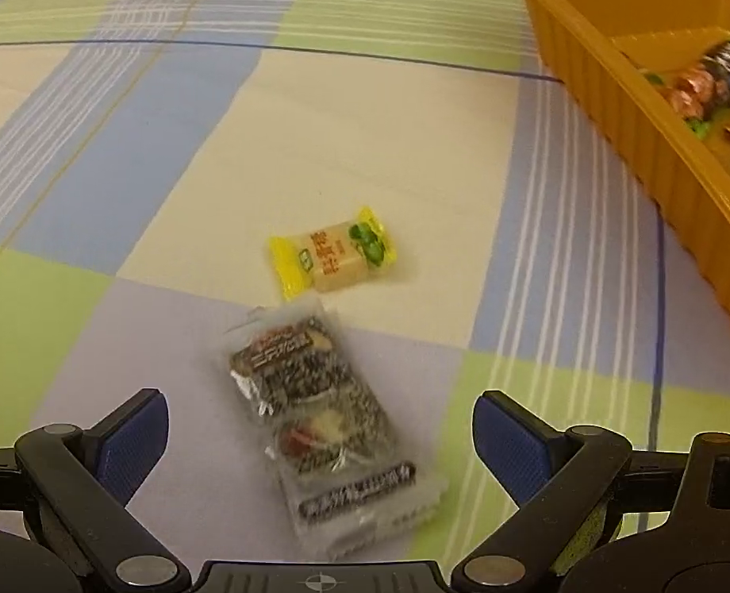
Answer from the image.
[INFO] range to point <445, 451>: 18.9 cm
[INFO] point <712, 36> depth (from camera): 31.5 cm
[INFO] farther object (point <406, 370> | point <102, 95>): point <102, 95>
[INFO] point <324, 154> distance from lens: 27.0 cm
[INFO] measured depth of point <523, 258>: 23.1 cm
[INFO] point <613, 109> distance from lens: 23.3 cm
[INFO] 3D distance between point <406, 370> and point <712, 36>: 30.9 cm
